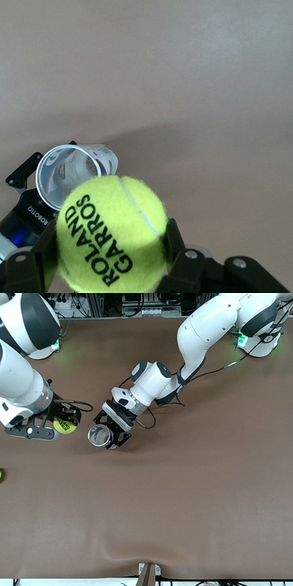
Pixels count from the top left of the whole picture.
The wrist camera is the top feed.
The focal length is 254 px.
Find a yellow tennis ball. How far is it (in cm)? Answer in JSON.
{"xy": [113, 240], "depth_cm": 12.0}
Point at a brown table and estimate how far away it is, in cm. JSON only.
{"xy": [180, 65], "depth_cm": 44.6}
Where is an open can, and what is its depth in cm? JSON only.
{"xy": [70, 173], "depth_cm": 36.5}
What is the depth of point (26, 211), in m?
0.316
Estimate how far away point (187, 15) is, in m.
0.428
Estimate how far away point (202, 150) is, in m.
0.478
